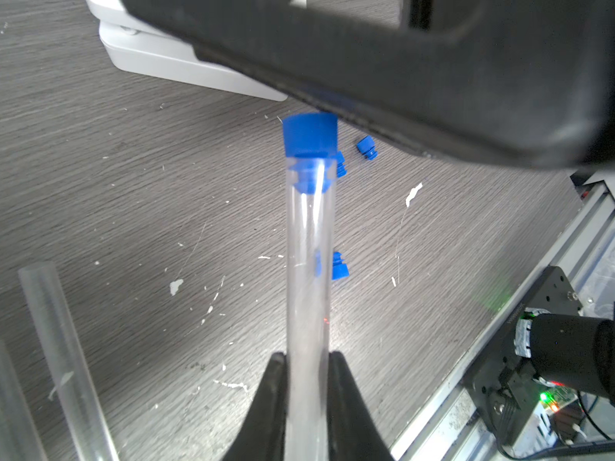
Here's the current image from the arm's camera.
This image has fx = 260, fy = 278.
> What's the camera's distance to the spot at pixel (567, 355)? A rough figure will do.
24 centimetres
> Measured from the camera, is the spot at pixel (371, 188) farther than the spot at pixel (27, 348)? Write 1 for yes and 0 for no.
1
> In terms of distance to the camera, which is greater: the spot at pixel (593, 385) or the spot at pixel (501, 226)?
The spot at pixel (501, 226)
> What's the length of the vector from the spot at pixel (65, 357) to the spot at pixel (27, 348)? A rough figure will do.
2 centimetres
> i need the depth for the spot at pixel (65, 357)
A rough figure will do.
15 centimetres
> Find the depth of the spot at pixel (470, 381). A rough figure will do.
25 centimetres
